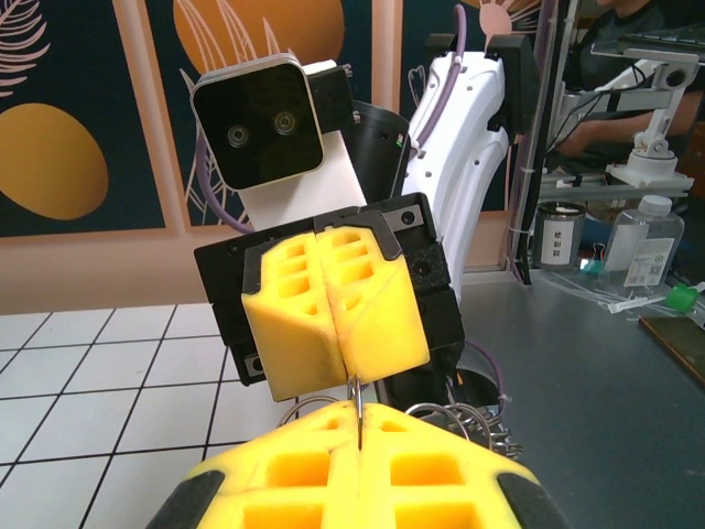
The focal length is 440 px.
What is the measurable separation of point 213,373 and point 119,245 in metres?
0.318

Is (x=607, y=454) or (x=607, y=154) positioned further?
(x=607, y=154)

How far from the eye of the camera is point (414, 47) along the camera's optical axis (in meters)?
0.638

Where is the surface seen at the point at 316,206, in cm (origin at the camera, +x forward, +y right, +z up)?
(19.2, -1.5, 2.7)

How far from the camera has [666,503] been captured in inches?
16.26

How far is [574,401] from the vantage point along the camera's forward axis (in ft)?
1.722

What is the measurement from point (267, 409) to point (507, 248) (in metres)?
0.510

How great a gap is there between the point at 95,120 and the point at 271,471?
2.385 ft

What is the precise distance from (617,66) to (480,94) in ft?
1.385

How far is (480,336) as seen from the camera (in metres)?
0.638

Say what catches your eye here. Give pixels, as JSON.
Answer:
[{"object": "keyring", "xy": [457, 421]}]

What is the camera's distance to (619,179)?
1.182m

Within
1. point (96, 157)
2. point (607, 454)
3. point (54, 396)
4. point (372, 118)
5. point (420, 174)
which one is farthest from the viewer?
point (96, 157)

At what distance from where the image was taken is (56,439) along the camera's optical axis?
48.7 centimetres

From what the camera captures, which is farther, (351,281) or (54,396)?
(54,396)

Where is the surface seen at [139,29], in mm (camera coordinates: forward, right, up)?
(594, -291, 327)

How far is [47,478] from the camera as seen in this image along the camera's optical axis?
1.457ft

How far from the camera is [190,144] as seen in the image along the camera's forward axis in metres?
0.677
